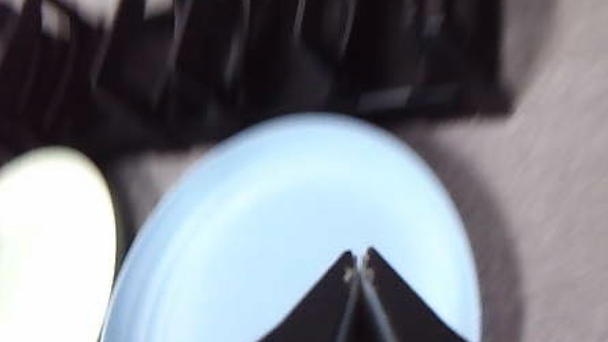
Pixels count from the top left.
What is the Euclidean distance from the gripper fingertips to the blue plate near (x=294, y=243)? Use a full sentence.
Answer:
The blue plate near (x=294, y=243) sits 176 mm from the gripper's fingertips.
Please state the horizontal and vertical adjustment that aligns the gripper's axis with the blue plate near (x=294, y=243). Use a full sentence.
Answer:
To center the blue plate near (x=294, y=243) on the tool axis, the gripper moves 32 mm left and 83 mm down.
